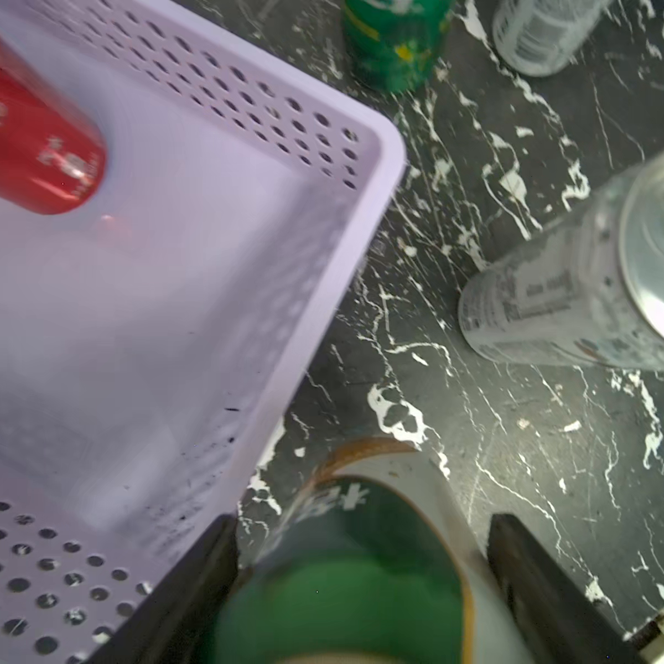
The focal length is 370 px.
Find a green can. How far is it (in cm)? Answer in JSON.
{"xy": [393, 31], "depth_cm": 19.4}
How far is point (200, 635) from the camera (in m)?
0.074
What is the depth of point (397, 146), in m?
0.157
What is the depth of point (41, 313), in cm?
22.8
